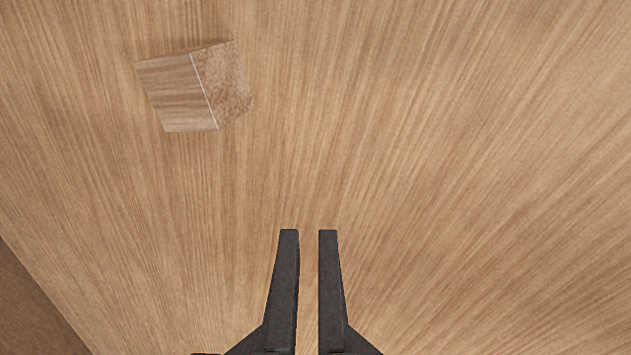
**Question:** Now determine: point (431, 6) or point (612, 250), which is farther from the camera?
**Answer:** point (612, 250)

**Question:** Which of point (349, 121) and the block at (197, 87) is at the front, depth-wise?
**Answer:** the block at (197, 87)

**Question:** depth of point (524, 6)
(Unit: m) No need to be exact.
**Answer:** about 0.12 m

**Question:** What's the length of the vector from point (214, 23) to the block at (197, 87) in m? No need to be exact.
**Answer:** about 0.05 m

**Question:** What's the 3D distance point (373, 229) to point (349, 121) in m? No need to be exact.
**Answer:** about 0.09 m

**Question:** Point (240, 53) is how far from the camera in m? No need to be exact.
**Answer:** about 0.17 m

